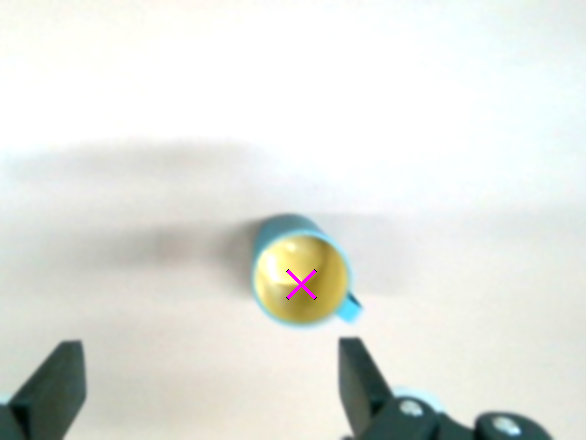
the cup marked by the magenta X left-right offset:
right by 0.074 m
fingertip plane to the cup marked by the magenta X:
0.267 m
